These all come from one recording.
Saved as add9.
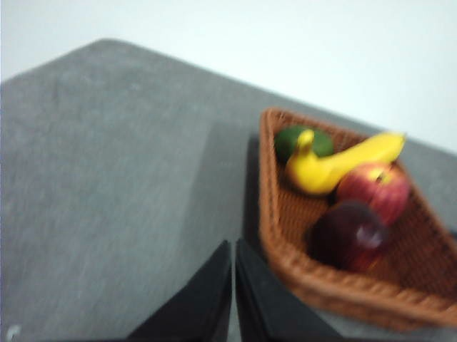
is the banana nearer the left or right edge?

right

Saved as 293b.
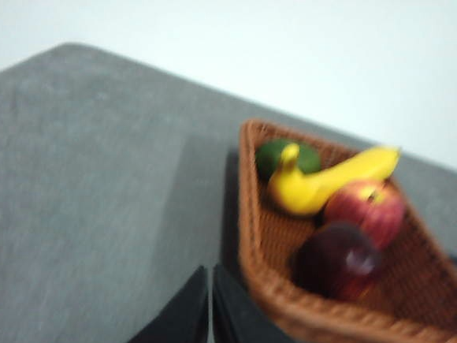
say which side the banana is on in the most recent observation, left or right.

right

